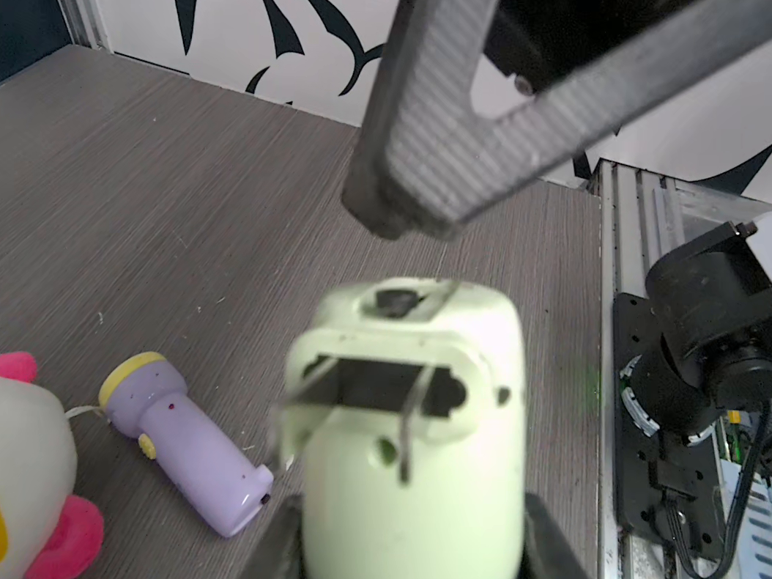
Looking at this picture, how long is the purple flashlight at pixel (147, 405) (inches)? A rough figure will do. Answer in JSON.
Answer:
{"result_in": 5}
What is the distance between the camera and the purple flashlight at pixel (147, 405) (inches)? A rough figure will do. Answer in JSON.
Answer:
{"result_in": 12}
